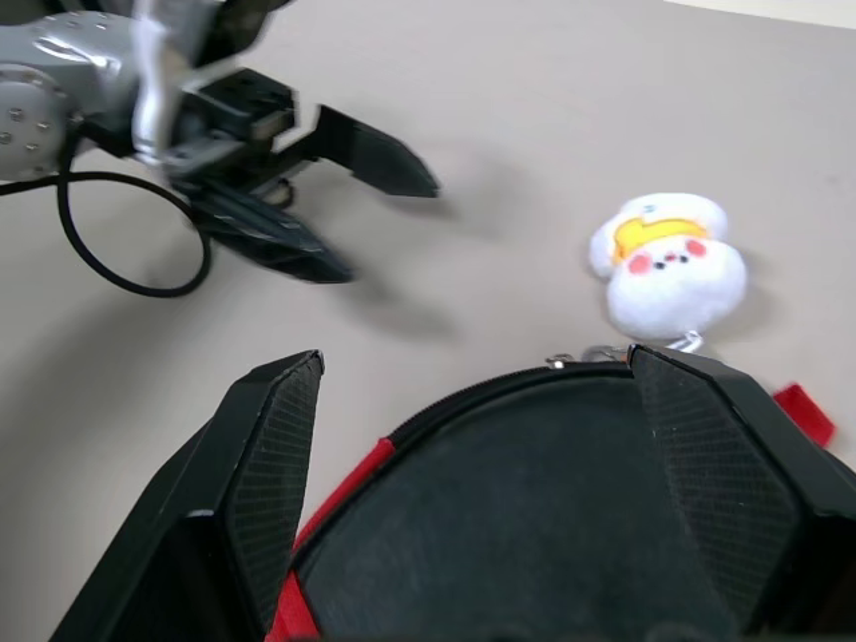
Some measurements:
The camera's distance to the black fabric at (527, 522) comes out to 18 centimeters.
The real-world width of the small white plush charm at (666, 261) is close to 5 centimeters.
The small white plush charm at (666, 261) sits 22 centimeters from the camera.
